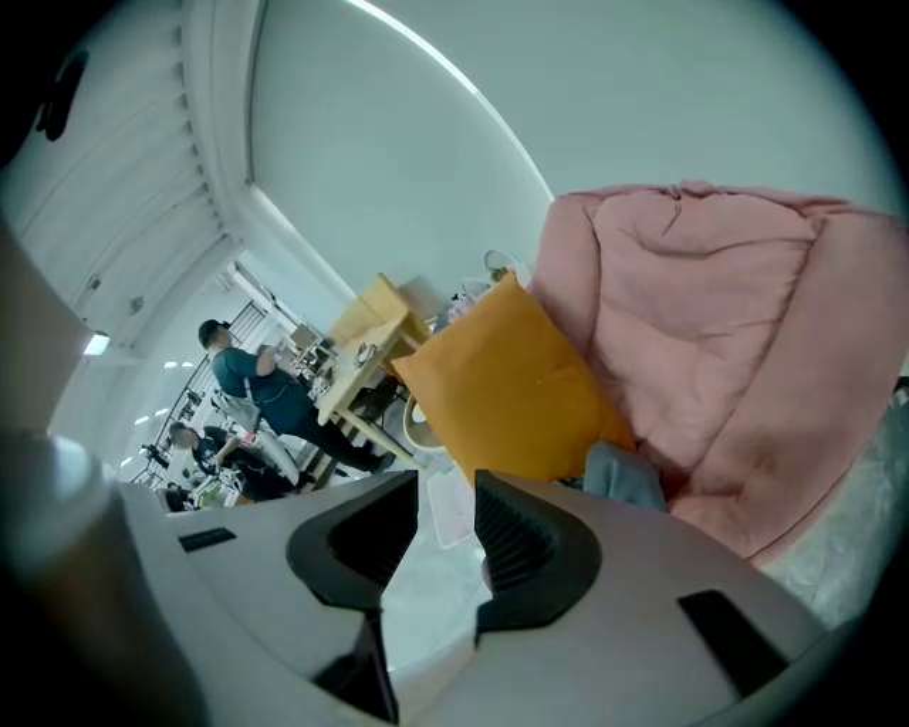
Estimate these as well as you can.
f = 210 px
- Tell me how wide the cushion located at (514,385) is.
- About 341 mm.
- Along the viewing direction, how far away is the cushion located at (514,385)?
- About 403 mm.
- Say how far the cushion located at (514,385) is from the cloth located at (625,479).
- About 246 mm.
